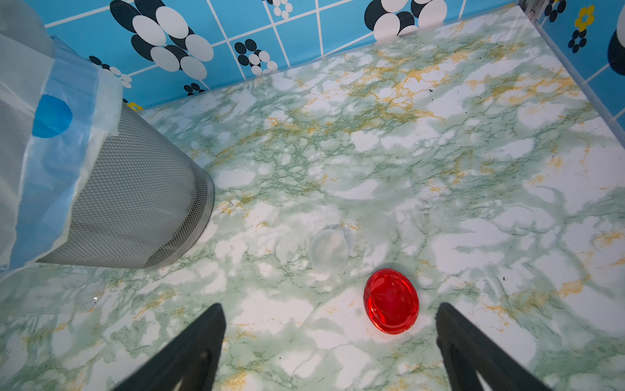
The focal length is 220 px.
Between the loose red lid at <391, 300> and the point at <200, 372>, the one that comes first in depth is the point at <200, 372>.
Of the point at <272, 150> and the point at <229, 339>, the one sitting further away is the point at <272, 150>.
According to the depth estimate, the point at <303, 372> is 25 centimeters from the camera.
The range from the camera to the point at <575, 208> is 26 centimeters.
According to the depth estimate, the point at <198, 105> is 51 centimeters from the camera.
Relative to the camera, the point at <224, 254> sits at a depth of 34 centimeters.
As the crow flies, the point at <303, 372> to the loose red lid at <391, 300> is 13 centimeters.
